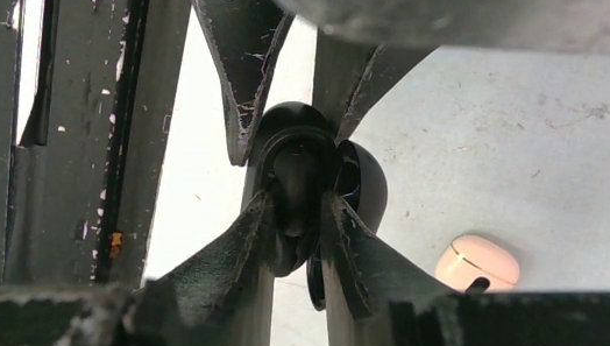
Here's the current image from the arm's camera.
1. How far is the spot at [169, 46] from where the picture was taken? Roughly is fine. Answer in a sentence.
The camera sees the spot at [169, 46] at a depth of 0.30m.
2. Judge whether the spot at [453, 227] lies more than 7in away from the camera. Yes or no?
yes
